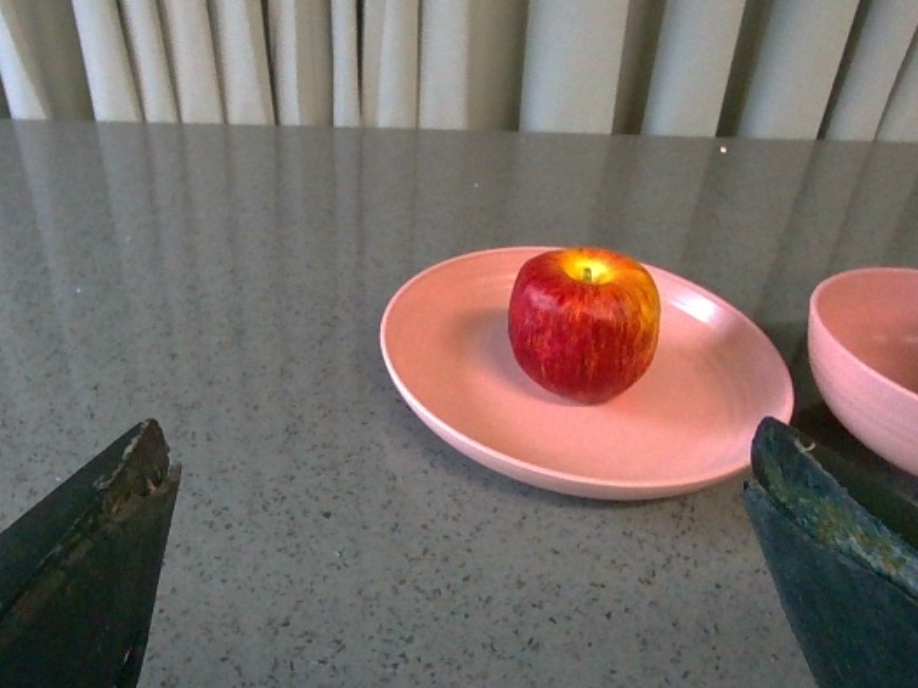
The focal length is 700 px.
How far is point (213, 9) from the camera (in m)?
0.67
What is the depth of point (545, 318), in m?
0.31
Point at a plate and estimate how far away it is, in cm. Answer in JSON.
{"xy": [674, 437], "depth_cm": 31.5}
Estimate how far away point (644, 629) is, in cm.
23.6
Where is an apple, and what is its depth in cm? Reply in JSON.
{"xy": [585, 302], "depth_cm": 30.2}
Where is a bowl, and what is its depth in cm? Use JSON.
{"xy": [876, 320], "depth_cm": 35.6}
